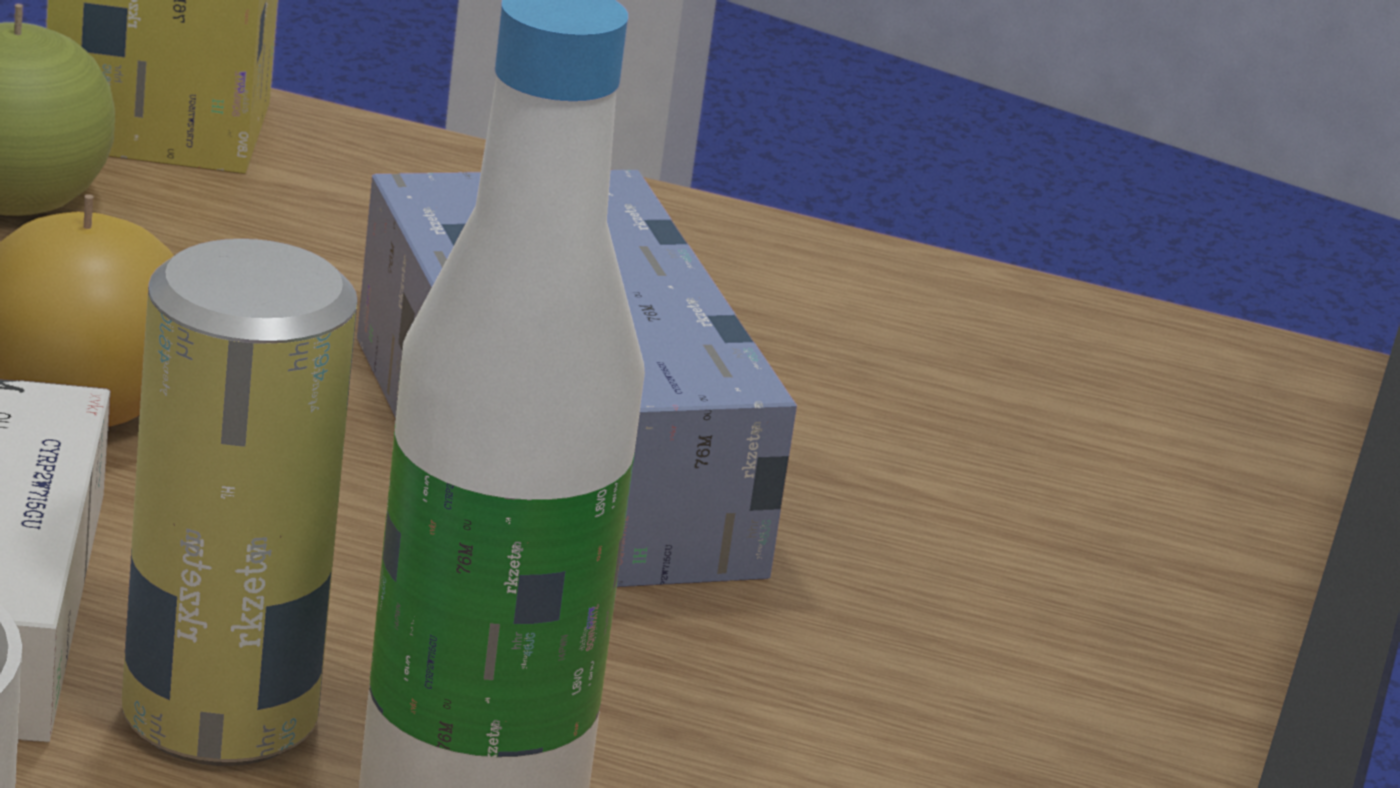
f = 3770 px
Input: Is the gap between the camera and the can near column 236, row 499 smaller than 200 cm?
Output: Yes
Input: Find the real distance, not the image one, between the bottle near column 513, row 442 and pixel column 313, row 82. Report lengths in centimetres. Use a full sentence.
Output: From the bottle near column 513, row 442 to pixel column 313, row 82 it is 284.4 cm.
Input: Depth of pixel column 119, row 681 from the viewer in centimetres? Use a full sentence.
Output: Pixel column 119, row 681 has a depth from the camera of 103.3 cm.
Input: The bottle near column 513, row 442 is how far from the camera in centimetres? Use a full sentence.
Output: The camera sees the bottle near column 513, row 442 at a depth of 90.9 cm.
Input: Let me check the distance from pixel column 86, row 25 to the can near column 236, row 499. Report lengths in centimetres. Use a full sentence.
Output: From pixel column 86, row 25 to the can near column 236, row 499 it is 39.1 cm.
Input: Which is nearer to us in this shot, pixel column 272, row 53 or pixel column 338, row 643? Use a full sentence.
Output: Looking at pixel column 272, row 53 and pixel column 338, row 643, what sits nearer the lens is pixel column 338, row 643.
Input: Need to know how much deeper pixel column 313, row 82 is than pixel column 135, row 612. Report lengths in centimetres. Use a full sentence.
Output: The extra depth of pixel column 313, row 82 over pixel column 135, row 612 is 272.3 cm.
